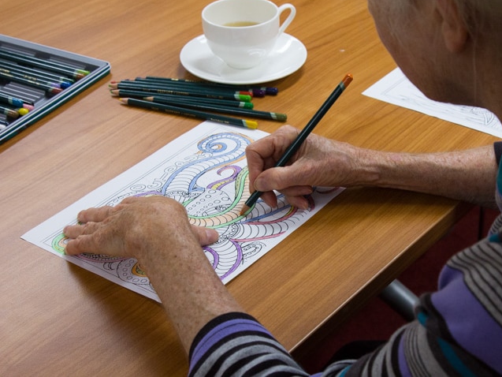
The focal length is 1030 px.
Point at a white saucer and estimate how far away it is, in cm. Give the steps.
Location: (258, 74)
Edge pixels: (182, 63), (305, 60)
Size in pixels = sqrt((305 - 182)**2 + (63 - 60)**2) = 123 px
True size ~ 14.5 cm
Depth = focal length * true size / size in pixels = 1030 * 14.5 / 123 = 121.4 cm
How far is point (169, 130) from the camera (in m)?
1.117
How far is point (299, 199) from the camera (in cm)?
101.5
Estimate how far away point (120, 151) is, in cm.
108.6
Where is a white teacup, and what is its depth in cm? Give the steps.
Location: (243, 28)
Edge pixels: (205, 36), (294, 17)
Size in pixels = sqrt((294 - 205)**2 + (36 - 17)**2) = 91 px
True size ~ 10.6 cm
Depth = focal length * true size / size in pixels = 1030 * 10.6 / 91 = 120.0 cm
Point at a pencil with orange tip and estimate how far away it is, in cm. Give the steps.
Location: (302, 136)
Edge pixels: (240, 214), (351, 75)
Size in pixels = sqrt((351 - 240)**2 + (214 - 75)**2) = 178 px
True size ~ 17.9 cm
Depth = focal length * true size / size in pixels = 1030 * 17.9 / 178 = 103.6 cm
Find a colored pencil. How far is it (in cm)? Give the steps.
Location: (221, 109)
Edge pixels: (143, 98), (287, 117)
Size in pixels = sqrt((287 - 143)**2 + (117 - 98)**2) = 145 px
True size ~ 15.9 cm
Depth = focal length * true size / size in pixels = 1030 * 15.9 / 145 = 112.9 cm
